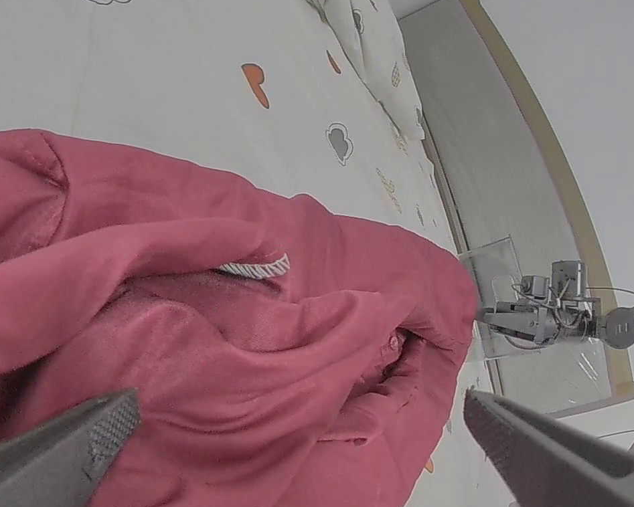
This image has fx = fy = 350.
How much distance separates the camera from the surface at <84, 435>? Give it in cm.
6.3 centimeters.
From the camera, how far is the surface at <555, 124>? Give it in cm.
103.0 centimeters.
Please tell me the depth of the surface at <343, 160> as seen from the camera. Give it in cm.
37.2 centimeters.
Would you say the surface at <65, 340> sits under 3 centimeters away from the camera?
No.
